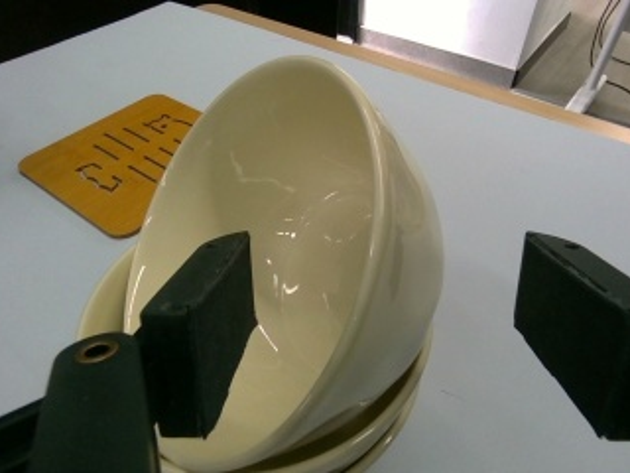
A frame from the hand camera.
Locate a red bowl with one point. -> I don't see any red bowl in this image.
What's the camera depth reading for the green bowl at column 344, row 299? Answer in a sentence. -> The camera can't see the green bowl from here.
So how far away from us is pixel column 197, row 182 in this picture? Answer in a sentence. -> From the lens, pixel column 197, row 182 is about 17.6 cm away.
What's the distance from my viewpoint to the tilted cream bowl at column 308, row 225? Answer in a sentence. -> The distance between the lens and the tilted cream bowl at column 308, row 225 is 16.9 cm.
